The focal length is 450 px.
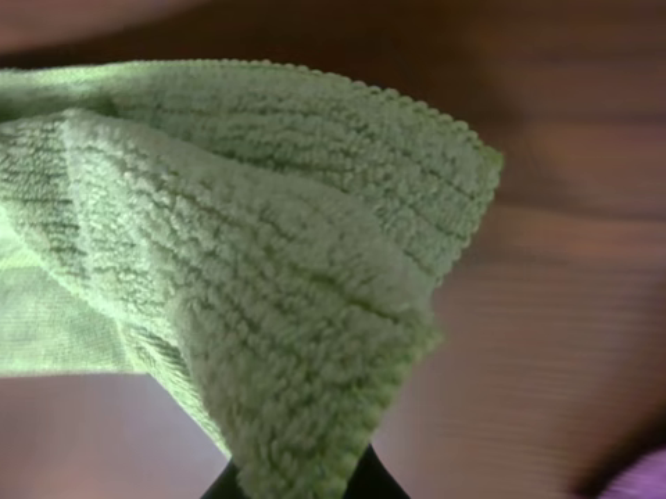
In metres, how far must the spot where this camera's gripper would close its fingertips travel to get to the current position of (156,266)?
0.052

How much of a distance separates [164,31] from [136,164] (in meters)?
0.044

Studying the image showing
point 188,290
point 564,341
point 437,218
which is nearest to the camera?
point 188,290

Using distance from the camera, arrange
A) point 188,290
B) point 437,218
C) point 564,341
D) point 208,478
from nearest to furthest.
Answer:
point 188,290
point 437,218
point 564,341
point 208,478

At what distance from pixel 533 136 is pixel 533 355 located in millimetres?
82

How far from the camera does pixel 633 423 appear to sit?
182 millimetres

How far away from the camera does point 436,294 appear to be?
16.4 centimetres

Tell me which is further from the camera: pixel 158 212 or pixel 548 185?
pixel 548 185

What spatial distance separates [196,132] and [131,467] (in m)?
0.196

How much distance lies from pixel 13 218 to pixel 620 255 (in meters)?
0.199

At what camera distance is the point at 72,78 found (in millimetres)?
135

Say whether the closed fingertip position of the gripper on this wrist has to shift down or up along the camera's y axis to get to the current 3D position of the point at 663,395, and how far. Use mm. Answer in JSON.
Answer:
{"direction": "down", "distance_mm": 19}

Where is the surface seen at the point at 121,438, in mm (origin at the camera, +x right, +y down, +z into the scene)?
(-109, 98, 223)

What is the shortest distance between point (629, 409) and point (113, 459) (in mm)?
241

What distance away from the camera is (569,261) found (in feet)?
0.503

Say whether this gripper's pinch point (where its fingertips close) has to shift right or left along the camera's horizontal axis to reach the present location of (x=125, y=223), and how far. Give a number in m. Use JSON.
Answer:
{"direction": "left", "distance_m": 0.052}

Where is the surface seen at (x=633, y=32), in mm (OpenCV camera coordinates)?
(77, -56, 122)

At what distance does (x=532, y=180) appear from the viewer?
14.2 centimetres

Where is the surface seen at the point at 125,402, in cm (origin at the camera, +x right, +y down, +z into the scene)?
(-10.0, 7.4, 20.9)

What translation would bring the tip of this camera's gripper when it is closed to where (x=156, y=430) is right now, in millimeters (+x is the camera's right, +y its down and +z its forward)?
(-80, 56, 122)

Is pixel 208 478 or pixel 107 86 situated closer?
pixel 107 86

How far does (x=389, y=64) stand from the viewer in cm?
13.0

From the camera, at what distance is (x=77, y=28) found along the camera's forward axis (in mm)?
132

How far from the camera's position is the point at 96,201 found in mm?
129

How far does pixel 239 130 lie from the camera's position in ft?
0.419

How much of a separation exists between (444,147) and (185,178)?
70mm
